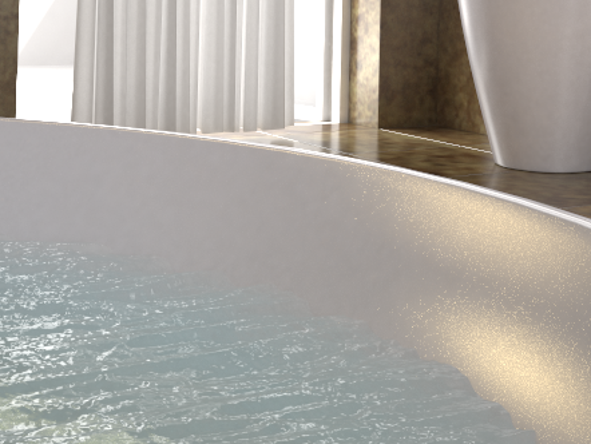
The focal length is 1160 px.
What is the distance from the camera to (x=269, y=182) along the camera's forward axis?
1278mm

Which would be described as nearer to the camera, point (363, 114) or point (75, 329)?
point (75, 329)

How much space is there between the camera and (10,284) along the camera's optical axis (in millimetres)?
1191

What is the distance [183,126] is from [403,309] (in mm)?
1726

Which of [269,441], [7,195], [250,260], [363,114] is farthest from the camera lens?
[363,114]

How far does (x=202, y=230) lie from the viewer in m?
1.30

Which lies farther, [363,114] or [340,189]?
[363,114]

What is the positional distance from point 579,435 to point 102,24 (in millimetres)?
1933

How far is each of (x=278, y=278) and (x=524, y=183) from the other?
4.08 ft

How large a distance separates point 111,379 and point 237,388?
98mm

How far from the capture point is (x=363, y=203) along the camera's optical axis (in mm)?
1182

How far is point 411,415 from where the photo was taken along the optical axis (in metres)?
0.91

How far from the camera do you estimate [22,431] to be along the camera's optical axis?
855mm

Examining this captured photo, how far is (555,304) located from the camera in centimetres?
93

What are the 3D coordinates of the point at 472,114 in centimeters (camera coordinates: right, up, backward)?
(47, 28, -310)

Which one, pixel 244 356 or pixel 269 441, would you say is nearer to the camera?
pixel 269 441

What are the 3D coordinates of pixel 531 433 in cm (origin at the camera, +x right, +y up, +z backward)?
(17, -14, -88)

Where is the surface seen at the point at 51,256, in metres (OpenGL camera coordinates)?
(-0.27, -0.04, -1.32)

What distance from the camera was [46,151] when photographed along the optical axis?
1.43 m

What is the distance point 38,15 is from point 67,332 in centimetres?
426

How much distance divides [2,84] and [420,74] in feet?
3.85

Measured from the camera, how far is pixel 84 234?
4.49 ft

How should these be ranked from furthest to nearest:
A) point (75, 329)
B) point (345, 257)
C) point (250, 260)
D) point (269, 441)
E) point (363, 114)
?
point (363, 114) > point (250, 260) > point (345, 257) > point (75, 329) > point (269, 441)
